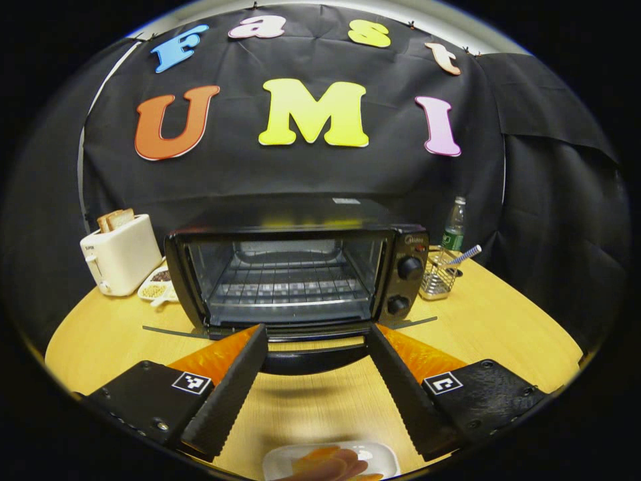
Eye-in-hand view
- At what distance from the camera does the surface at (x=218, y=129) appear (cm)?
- 48.2 centimetres.
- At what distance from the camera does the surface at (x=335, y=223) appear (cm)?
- 24.4 centimetres.
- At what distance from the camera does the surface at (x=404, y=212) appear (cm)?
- 64.1 centimetres.
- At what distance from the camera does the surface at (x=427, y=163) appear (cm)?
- 60.0 centimetres.
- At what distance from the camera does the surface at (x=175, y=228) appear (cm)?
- 53.1 centimetres.
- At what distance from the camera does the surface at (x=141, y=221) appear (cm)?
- 37.9 centimetres.
